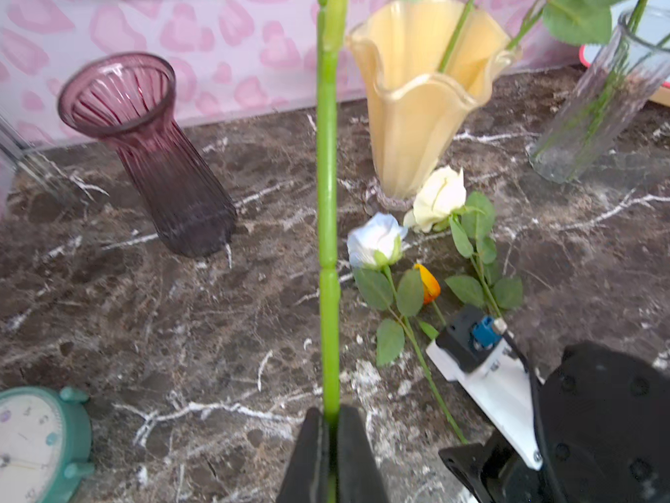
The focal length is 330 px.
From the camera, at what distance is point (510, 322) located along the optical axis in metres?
0.41

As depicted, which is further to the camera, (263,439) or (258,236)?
(258,236)

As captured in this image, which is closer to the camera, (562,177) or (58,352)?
(58,352)

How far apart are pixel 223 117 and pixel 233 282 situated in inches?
11.62

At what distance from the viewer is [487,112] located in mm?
570

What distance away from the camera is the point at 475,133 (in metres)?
0.55

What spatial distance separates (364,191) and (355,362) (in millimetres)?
231

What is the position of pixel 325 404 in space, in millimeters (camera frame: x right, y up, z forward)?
(-3, -38, 89)

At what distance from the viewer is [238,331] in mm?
405

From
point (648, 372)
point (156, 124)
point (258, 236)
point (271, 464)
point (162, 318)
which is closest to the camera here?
point (648, 372)

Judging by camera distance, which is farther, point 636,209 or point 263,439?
point 636,209

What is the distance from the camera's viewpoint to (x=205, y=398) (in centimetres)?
37.4

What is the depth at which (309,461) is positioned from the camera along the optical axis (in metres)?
0.07

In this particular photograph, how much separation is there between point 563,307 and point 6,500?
23.84 inches

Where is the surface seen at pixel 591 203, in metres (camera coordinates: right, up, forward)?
(0.372, 0.066, 0.482)

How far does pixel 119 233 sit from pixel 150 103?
22.2 centimetres

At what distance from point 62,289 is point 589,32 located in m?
0.60

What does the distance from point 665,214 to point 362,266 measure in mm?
448

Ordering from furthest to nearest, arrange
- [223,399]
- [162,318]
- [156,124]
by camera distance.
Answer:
[162,318] → [223,399] → [156,124]

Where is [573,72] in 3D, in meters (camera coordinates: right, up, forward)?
(0.448, 0.316, 0.615)

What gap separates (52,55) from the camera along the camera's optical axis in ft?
1.51

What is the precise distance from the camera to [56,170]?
522 mm

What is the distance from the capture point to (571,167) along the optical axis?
0.46 m
